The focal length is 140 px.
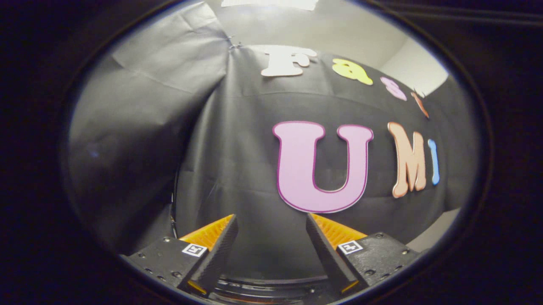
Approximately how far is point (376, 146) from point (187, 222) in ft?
2.045

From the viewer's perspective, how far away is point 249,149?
39.3 cm

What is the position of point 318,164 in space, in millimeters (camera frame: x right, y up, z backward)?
(119, -19, -366)

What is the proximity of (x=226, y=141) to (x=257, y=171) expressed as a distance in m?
0.140

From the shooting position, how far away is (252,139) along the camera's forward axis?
15.86 inches

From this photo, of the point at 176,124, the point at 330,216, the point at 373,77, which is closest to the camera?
the point at 176,124

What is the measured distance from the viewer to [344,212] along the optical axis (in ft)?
1.062

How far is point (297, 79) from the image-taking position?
0.437m

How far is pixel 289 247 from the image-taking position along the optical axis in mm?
309

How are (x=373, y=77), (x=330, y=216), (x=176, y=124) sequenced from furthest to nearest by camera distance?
(x=373, y=77) > (x=330, y=216) > (x=176, y=124)

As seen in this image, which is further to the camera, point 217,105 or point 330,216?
point 217,105

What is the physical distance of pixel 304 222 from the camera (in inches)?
12.81

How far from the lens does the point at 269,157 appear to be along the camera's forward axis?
1.258 feet

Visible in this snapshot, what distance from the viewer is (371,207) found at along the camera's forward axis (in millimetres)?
318

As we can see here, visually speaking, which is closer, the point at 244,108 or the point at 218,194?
the point at 218,194

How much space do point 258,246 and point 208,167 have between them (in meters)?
0.293

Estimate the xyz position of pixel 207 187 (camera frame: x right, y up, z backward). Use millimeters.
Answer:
(-178, -88, -329)

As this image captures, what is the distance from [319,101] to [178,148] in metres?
0.455

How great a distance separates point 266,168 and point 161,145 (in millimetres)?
280

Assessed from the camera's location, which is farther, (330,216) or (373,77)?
(373,77)

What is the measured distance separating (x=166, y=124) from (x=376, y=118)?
0.640 metres

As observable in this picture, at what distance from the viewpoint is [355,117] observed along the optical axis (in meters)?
0.391

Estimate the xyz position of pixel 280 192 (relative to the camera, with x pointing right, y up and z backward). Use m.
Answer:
(0.014, -0.104, -0.352)
